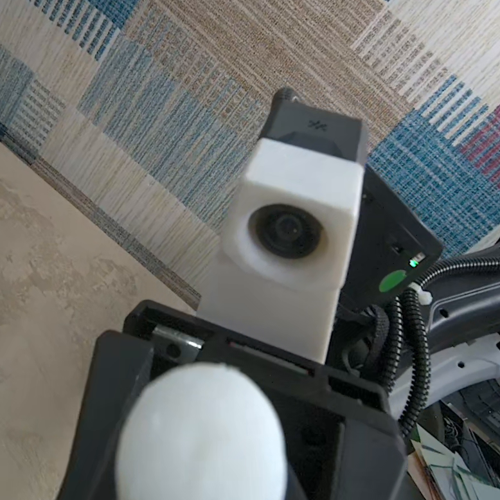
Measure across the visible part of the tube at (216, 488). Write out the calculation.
Physical span ≈ 2.3 cm
Opposite edges: (116, 488), (286, 488)
Apparent span = 286 − 116 = 170 px
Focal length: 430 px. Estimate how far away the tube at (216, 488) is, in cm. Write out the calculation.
Depth = focal length × physical span ÷ apparent span = 430 × 2.3 ÷ 170 = 5.8 cm
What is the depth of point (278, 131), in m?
0.127
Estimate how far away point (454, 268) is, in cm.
34.4
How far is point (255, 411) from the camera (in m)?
0.060
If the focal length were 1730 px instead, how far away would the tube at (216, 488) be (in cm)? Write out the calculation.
Depth = focal length × physical span ÷ apparent span = 1730 × 2.3 ÷ 170 = 23.4 cm
